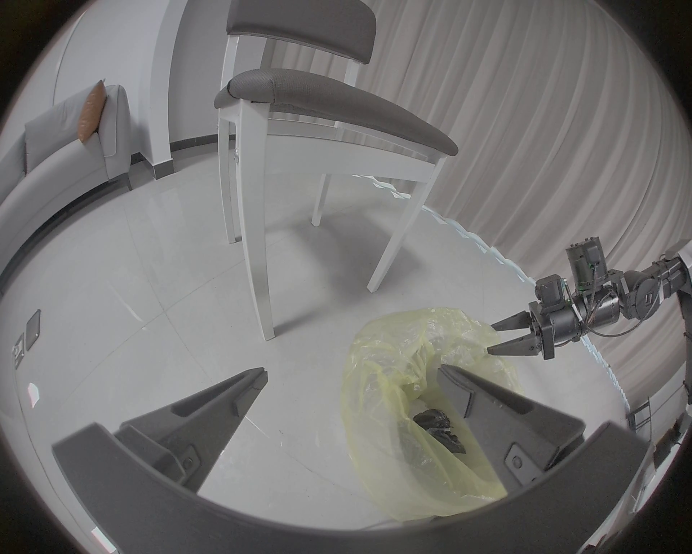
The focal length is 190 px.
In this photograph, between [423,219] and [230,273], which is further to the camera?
[423,219]

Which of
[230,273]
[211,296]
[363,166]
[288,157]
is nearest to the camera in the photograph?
[288,157]

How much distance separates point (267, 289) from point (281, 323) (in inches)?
6.91

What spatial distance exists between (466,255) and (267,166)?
111.1cm

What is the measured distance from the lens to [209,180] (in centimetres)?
82.1

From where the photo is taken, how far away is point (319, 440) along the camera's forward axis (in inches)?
11.12

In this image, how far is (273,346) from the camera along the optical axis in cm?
38.6

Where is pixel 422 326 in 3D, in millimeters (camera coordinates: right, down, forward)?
(94, 61, 219)

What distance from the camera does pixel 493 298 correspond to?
0.75 meters

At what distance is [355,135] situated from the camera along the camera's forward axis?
49.15 inches

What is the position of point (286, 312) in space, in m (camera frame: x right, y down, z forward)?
(-0.154, 0.088, 0.453)

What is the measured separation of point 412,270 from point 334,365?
1.587ft

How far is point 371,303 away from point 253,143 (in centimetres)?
48.3

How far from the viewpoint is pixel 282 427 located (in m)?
0.28

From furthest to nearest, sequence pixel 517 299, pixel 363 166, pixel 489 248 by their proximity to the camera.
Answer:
pixel 489 248, pixel 517 299, pixel 363 166

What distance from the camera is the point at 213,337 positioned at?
1.163ft

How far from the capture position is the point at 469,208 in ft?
3.65

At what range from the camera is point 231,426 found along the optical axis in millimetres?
57

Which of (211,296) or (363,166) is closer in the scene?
(363,166)

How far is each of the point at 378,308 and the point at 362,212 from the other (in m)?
0.59

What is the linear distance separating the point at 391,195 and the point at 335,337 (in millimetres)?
1194

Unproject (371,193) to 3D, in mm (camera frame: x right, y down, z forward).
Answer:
(159, -567, 1189)

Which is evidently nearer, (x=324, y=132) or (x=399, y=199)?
(x=324, y=132)
